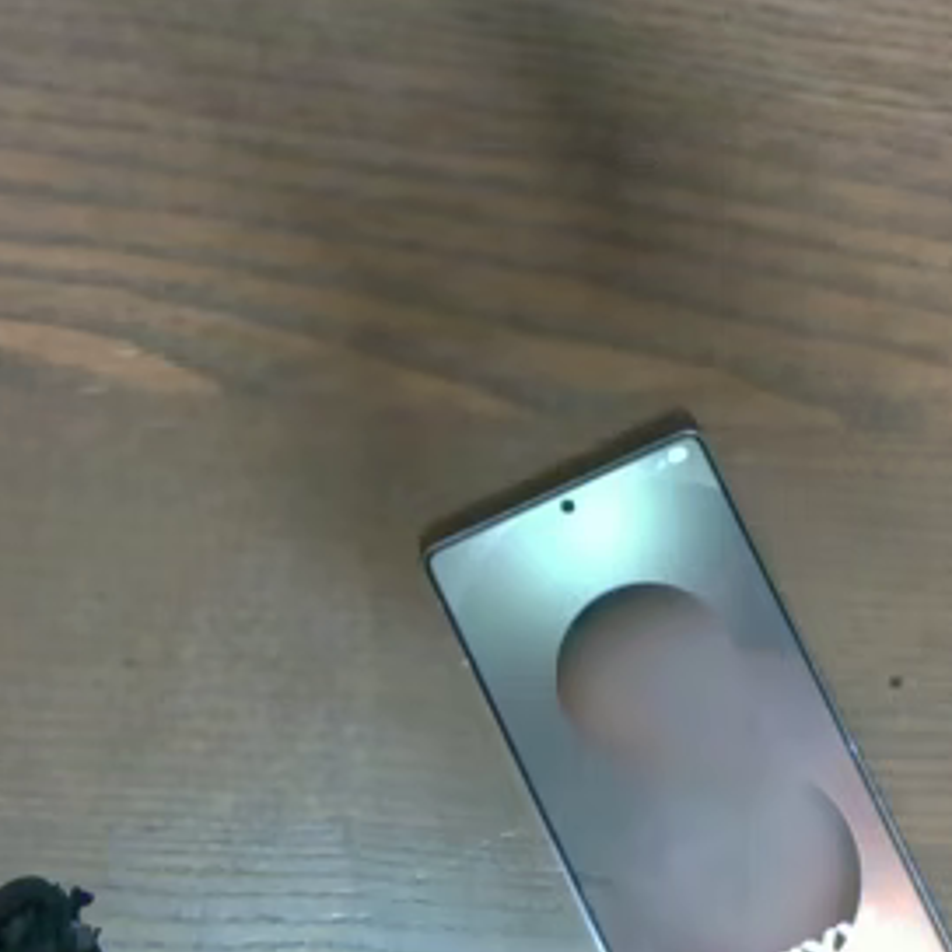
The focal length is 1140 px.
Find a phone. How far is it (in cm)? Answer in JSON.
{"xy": [733, 852], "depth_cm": 27.2}
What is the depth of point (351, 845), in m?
0.27
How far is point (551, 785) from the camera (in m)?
0.27
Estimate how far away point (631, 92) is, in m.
0.30
